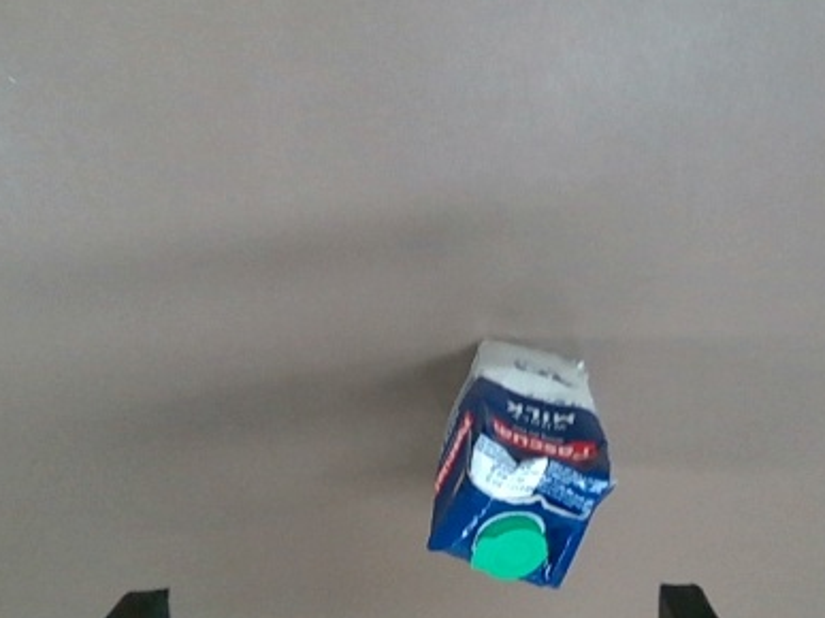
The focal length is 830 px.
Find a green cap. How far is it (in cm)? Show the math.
Pixel: (510, 546)
Edge pixels: (474, 547), (546, 547)
Apparent span = 546 − 474 = 72 px
Actual span ≈ 3.4 cm
Distance = focal length × actual span / apparent span = 830 × 3.4 / 72 = 39.2 cm
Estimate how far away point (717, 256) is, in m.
0.535
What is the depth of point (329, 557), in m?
0.597
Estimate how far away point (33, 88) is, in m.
0.532
